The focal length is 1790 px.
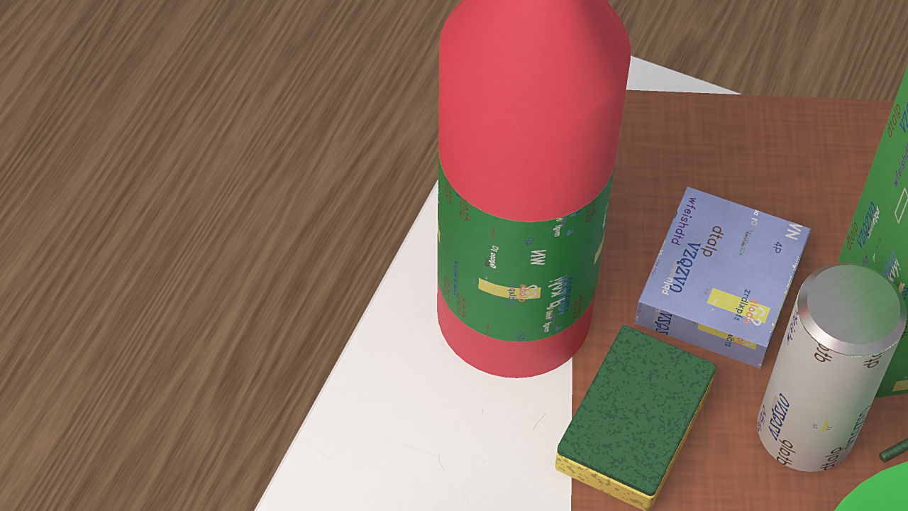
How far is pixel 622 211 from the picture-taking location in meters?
1.054

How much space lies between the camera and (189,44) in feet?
6.947

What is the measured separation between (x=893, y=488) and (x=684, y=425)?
0.114 m

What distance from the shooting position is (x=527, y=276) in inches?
35.54

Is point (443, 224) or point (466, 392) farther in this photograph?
point (466, 392)

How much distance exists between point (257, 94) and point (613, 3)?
1.462 ft

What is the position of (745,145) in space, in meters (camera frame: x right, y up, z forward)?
(0.176, 0.066, 1.081)

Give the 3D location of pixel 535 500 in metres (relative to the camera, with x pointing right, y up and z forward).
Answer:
(0.043, -0.131, 0.952)

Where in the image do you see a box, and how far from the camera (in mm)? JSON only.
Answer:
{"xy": [722, 277], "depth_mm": 1000}

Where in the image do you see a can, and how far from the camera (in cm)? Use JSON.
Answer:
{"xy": [830, 365], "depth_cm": 86.5}

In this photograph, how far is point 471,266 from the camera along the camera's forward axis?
91.2 centimetres

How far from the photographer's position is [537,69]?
78.4cm

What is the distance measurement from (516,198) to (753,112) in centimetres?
29.9

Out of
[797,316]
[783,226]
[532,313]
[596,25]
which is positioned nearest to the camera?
[596,25]

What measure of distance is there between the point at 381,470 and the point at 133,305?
1.009m

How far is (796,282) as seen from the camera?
1.028 meters

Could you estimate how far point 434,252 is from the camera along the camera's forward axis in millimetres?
1037

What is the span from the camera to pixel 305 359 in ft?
6.190

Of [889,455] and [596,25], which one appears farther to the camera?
[889,455]
